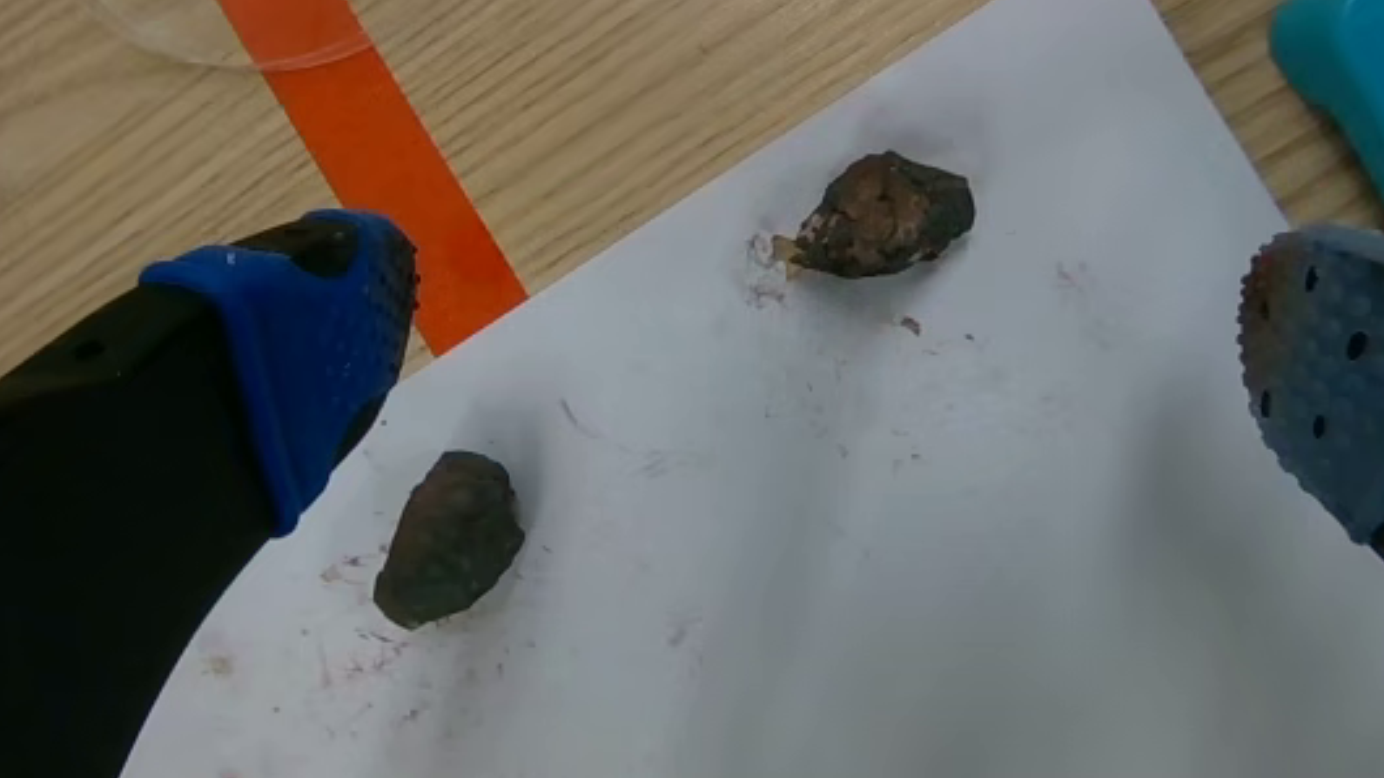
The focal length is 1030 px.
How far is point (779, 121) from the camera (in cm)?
17.4
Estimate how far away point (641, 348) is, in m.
0.176
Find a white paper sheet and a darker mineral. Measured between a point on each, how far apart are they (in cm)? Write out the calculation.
White paper sheet: pixel (977, 583), depth ~ 17.2 cm
Darker mineral: pixel (455, 544), depth ~ 16.2 cm
Offset across the image ~ 8.6 cm
Depth offset = 17.2 - 16.2 = 1.0 cm
Distance = sqrt(offset across the image**2 + depth offset**2) = sqrt(8.6**2 + 1.0**2) = 8.7 cm
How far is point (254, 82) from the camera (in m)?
0.180
